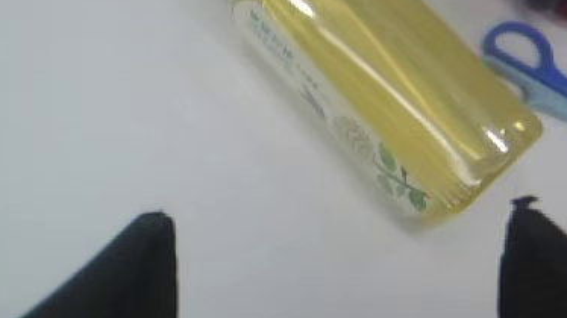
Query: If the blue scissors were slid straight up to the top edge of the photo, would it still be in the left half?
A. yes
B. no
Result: B.
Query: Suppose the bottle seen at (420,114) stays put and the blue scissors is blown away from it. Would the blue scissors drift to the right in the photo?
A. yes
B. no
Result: A.
